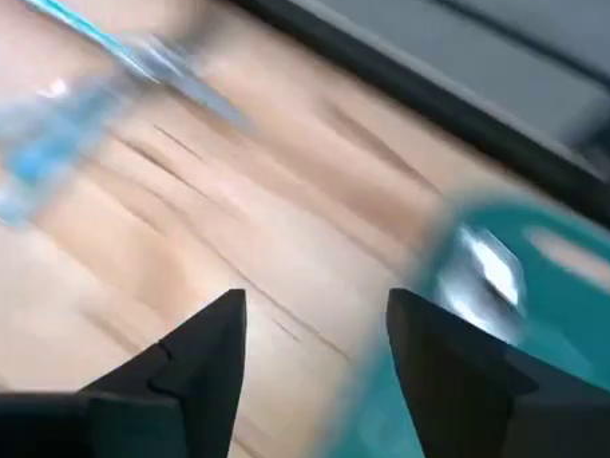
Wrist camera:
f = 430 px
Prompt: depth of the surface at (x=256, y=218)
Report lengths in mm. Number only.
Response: 272

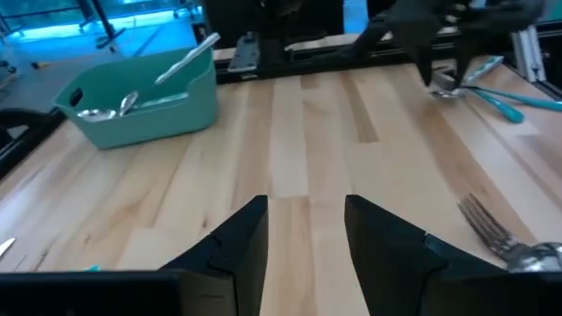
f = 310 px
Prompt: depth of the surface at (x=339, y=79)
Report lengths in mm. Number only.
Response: 505

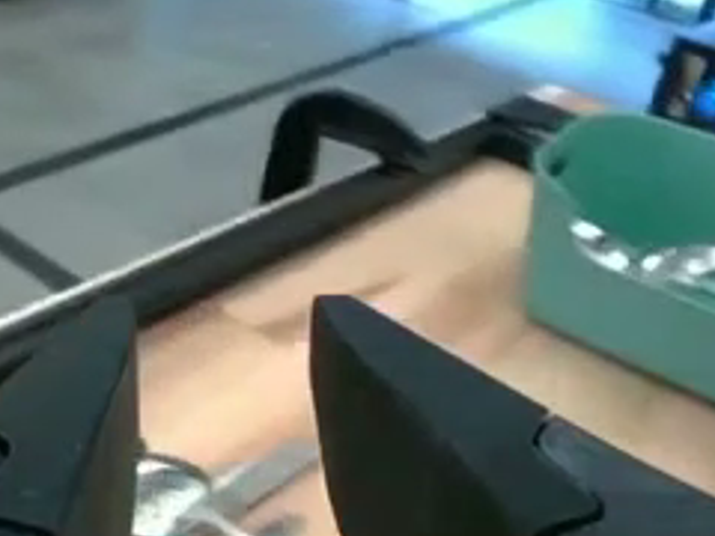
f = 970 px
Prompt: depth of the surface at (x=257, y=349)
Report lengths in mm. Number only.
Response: 440

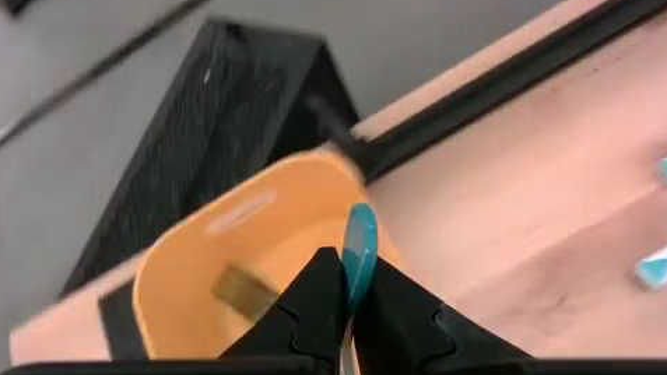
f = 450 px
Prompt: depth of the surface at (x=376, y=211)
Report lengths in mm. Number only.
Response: 308

